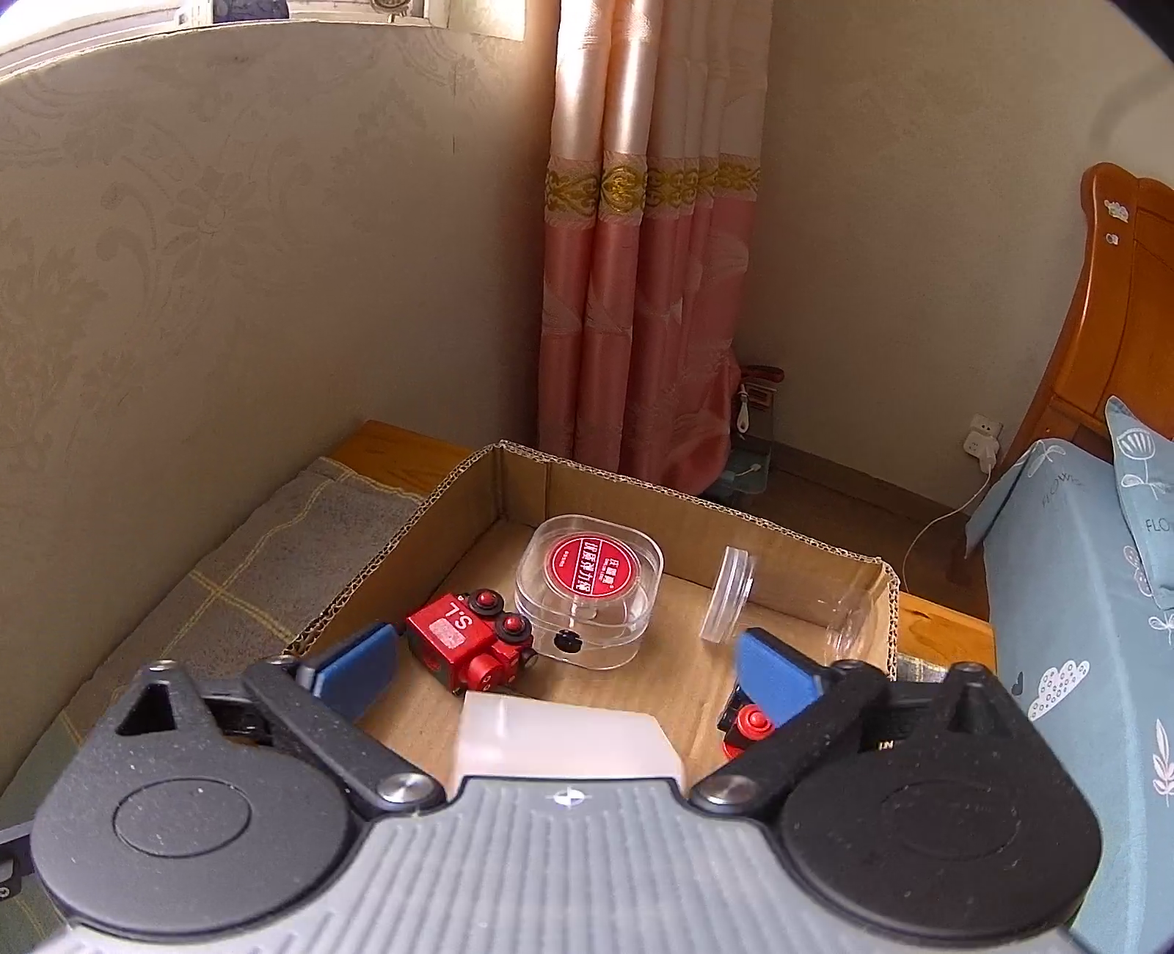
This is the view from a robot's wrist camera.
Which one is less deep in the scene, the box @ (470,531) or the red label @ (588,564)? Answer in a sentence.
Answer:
The nearer to the camera, of the box @ (470,531) and the red label @ (588,564), is the red label.
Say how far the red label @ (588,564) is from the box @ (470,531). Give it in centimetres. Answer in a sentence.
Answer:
The segment joining the red label @ (588,564) and the box @ (470,531) has a length of 8.8 centimetres.
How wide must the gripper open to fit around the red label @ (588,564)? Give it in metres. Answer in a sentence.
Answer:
To grasp the red label @ (588,564), the gripper must open about 0.048 metres.
